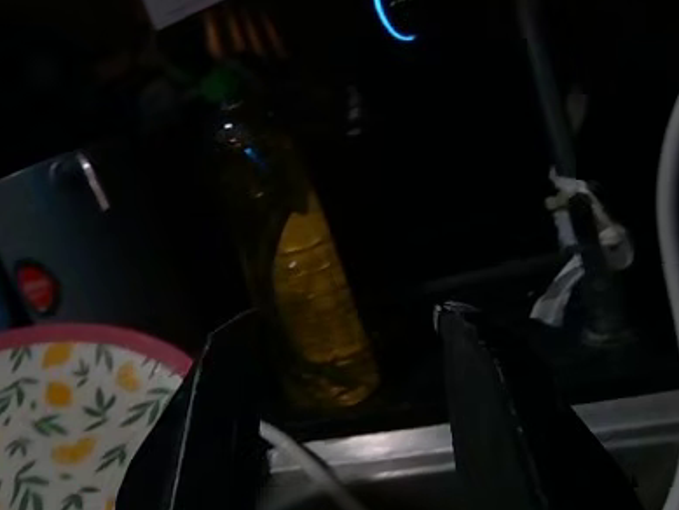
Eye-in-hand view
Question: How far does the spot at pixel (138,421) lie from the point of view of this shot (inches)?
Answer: 12.4 in

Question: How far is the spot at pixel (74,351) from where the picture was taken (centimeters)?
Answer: 33.7 cm

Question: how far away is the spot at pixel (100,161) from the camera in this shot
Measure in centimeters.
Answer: 52.2 cm

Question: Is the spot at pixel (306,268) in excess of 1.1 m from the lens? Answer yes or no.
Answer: no

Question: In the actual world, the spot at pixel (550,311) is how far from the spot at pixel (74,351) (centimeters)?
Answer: 26.8 cm

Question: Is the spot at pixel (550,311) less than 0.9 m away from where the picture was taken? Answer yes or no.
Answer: yes

